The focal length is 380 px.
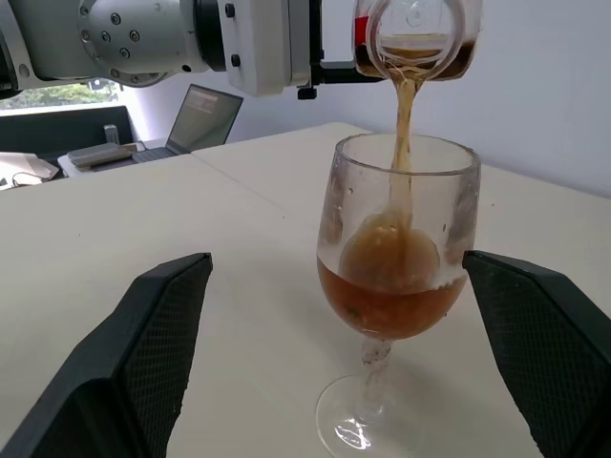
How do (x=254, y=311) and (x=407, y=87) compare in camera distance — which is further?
(x=254, y=311)

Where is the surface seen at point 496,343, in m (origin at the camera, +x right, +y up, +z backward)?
(0.047, -0.027, -0.089)

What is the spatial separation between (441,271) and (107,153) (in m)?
0.990

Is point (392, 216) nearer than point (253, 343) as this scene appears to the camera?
Yes

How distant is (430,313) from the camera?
16.1 cm

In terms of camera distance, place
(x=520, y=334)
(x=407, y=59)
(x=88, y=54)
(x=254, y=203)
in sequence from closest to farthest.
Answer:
(x=520, y=334) → (x=407, y=59) → (x=88, y=54) → (x=254, y=203)

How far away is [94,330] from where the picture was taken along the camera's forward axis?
2.53 inches

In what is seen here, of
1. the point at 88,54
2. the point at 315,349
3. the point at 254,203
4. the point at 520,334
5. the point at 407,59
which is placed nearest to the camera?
the point at 520,334

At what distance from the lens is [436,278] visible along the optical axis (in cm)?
15.6

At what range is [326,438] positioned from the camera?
240mm

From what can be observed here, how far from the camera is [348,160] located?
0.495 feet

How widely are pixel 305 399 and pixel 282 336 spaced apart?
6.2 cm

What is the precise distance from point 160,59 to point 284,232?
0.282 m

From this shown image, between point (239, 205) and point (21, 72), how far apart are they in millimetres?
344

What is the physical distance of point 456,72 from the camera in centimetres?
15.0

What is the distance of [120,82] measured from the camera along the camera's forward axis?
0.732 ft

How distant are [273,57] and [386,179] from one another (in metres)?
0.085

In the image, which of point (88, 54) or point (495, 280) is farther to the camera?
point (88, 54)

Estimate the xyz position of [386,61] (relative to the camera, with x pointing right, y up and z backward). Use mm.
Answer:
(34, 68, -151)

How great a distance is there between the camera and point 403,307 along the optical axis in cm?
15.7

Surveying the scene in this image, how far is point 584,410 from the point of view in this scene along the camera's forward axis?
0.061 metres

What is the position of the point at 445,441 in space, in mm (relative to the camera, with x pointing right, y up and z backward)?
(91, -134, -235)
